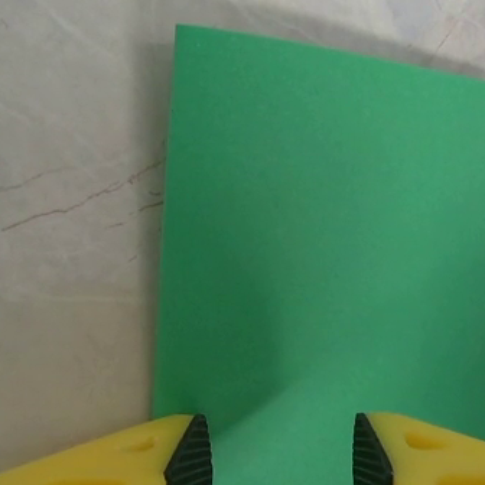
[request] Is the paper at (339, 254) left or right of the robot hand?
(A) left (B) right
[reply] B
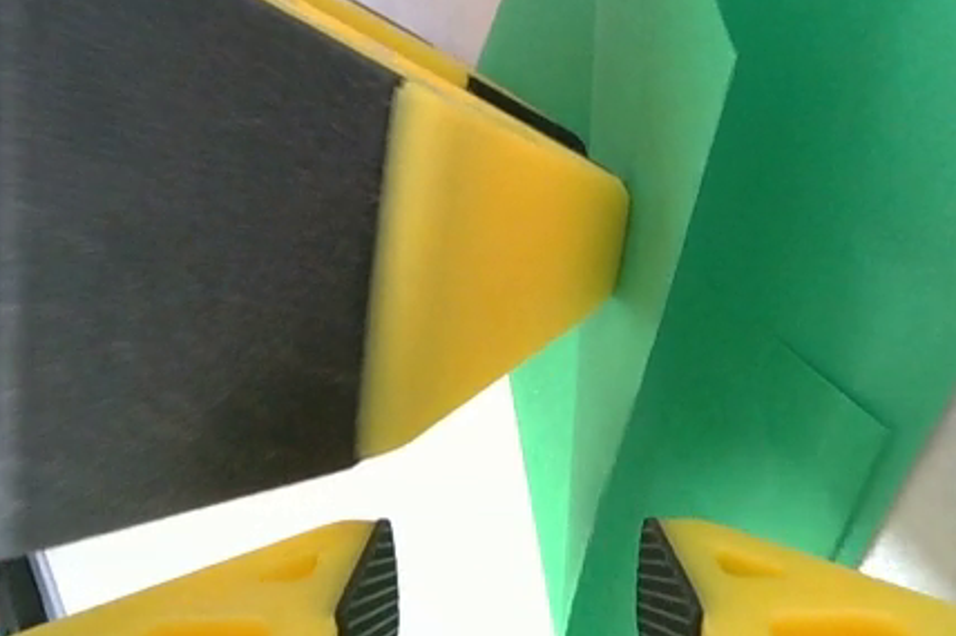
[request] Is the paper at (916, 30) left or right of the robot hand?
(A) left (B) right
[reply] B
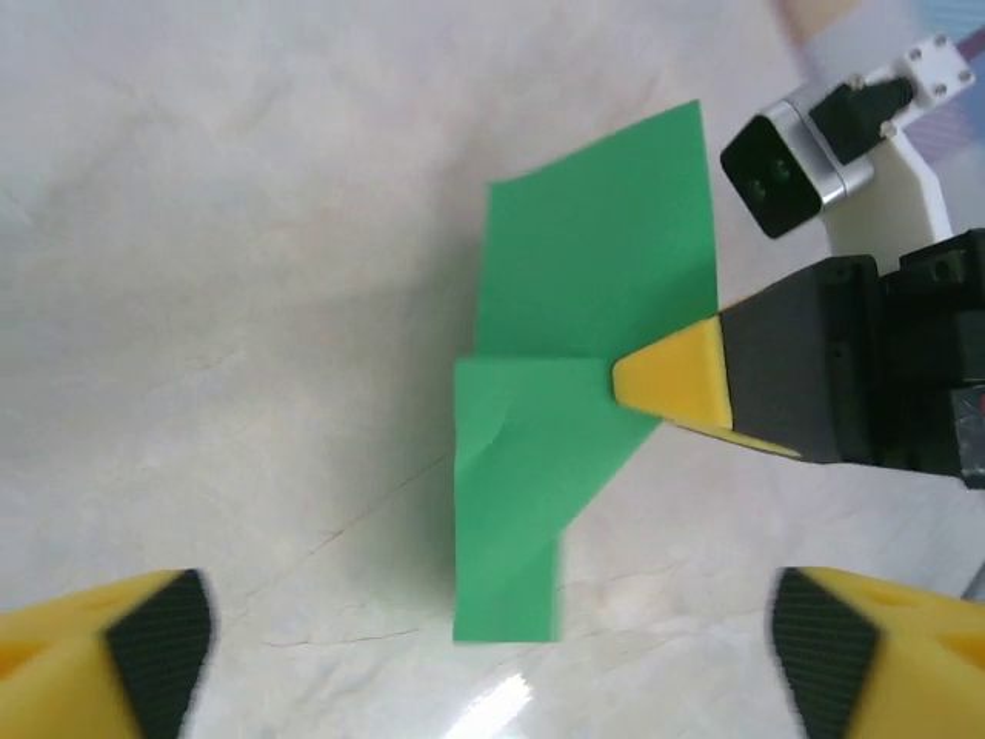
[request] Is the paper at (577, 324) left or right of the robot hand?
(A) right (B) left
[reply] A
